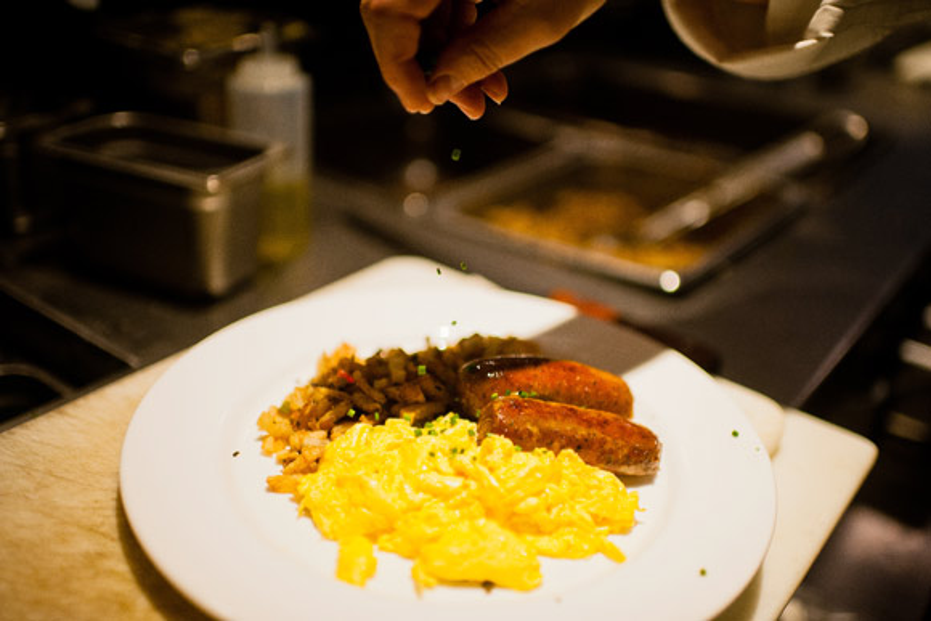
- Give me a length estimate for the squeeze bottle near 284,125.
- approximately 165 millimetres
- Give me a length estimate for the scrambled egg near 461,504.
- approximately 155 millimetres
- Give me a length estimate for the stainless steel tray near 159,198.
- approximately 151 millimetres
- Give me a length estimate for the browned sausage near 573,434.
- approximately 89 millimetres
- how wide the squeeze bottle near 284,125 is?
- approximately 56 millimetres
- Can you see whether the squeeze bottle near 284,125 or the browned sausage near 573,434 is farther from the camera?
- the squeeze bottle
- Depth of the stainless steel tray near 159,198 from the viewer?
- approximately 739 millimetres
